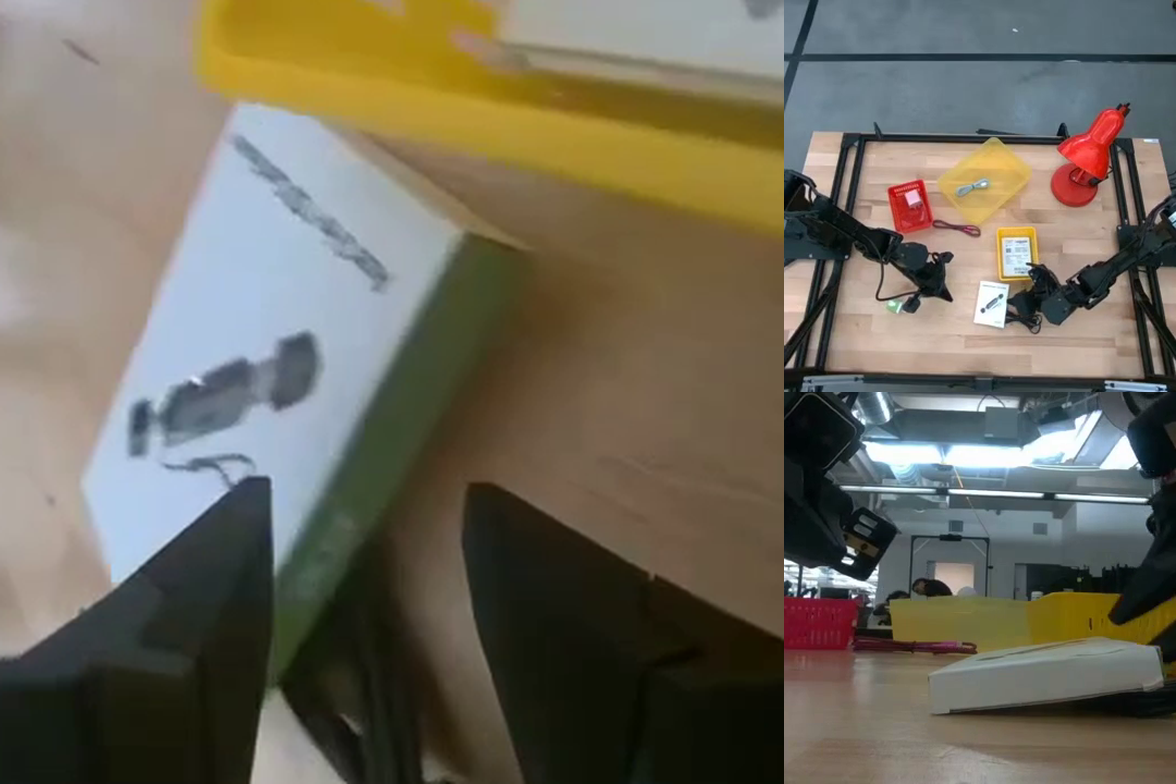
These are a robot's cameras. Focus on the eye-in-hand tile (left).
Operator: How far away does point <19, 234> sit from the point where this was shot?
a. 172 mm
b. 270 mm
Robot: b
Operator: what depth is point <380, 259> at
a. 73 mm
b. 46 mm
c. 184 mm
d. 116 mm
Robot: d
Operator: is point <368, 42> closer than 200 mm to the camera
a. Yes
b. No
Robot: a
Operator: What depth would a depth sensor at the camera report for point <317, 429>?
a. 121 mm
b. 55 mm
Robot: a
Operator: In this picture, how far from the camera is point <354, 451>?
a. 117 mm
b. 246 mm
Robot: a
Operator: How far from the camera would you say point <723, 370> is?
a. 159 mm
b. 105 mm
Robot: b
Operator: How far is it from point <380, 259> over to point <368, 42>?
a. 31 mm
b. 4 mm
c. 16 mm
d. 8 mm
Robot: a
